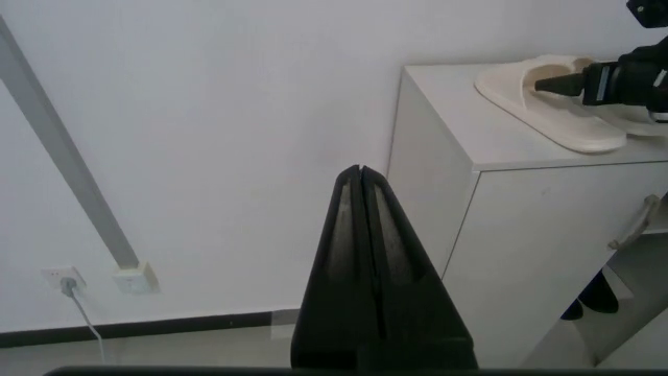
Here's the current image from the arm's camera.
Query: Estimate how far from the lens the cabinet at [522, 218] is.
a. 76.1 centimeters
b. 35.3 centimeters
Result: b.
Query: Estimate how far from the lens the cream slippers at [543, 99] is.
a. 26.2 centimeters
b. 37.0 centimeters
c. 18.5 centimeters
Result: b.
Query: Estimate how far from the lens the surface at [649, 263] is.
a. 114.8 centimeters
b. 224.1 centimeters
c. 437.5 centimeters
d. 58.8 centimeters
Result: d.
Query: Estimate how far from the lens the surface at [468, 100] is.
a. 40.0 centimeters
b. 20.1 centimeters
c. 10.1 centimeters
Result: a.
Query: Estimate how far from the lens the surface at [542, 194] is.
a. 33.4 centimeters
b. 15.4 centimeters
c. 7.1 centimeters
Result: a.
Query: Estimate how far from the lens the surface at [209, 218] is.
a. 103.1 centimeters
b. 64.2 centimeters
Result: b.
